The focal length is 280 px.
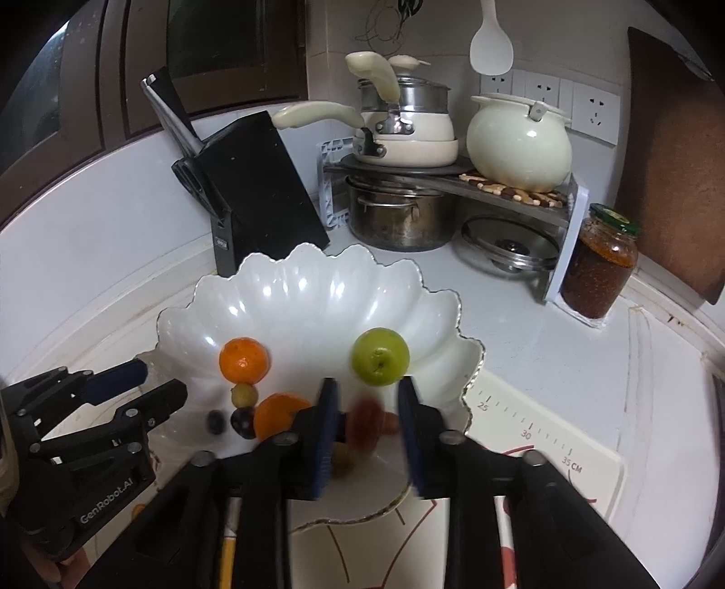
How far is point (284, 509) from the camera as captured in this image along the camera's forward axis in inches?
1.95

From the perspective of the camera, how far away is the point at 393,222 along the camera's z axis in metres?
0.40

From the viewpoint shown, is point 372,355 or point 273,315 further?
point 273,315

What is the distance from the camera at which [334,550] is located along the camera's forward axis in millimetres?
138

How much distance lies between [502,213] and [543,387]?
345 millimetres

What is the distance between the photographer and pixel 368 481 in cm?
15.1

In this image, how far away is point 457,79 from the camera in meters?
0.37

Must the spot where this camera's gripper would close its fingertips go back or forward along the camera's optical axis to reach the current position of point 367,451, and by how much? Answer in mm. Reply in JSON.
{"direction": "forward", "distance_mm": 50}

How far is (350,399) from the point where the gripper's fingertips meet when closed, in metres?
0.11

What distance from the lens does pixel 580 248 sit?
0.914 ft

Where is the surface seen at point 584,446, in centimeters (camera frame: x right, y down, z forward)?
(20.1, 12.4, 17.7)

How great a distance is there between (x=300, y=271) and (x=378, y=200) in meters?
0.17

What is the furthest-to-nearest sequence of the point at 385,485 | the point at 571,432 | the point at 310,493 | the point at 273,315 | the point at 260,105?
the point at 260,105 > the point at 273,315 > the point at 571,432 > the point at 385,485 > the point at 310,493

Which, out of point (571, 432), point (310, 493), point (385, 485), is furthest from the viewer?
point (571, 432)

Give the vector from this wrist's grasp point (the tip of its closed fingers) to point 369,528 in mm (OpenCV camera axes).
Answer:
(1, 114, 23)

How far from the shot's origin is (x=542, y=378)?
0.24 meters

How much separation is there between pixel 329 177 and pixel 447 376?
1.256ft

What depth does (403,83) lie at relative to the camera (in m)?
0.29

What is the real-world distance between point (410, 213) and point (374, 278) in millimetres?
157

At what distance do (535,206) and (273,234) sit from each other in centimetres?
33.7

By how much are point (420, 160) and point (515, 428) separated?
13.98 inches

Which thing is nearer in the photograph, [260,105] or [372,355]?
[372,355]

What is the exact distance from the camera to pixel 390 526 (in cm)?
15.3

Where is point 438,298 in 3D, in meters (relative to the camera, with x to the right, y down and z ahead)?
(0.064, -0.012, 0.244)

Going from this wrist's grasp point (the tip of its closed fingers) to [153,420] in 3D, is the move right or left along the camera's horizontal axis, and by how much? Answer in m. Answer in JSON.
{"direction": "left", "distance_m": 0.113}

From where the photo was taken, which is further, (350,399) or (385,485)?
(350,399)

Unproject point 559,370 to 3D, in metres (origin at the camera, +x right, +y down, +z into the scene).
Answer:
(0.211, 0.065, 0.248)
